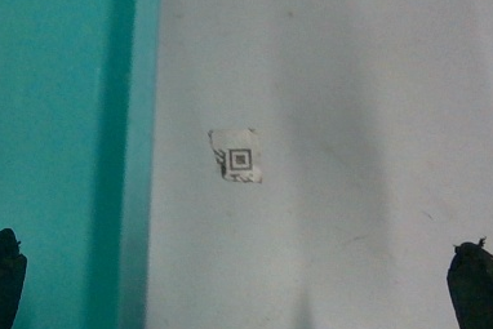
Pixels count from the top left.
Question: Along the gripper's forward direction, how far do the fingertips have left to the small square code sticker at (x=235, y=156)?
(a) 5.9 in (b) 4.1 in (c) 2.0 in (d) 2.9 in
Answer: d

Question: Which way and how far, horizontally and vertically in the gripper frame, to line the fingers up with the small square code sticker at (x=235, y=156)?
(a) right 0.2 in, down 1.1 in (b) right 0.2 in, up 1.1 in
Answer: a

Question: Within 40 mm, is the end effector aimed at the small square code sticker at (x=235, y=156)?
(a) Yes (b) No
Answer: a

